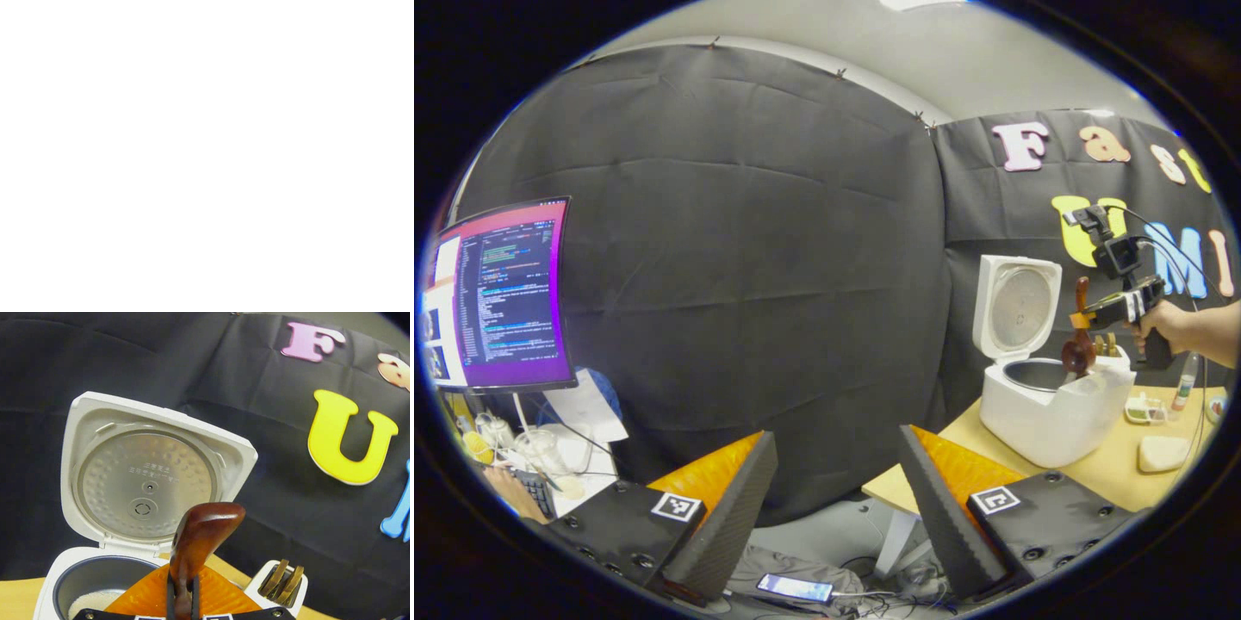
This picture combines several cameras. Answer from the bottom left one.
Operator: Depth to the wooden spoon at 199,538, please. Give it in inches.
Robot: 3.4 inches
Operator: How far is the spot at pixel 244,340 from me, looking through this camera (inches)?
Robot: 28.5 inches
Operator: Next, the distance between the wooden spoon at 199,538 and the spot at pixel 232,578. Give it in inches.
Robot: 24.1 inches
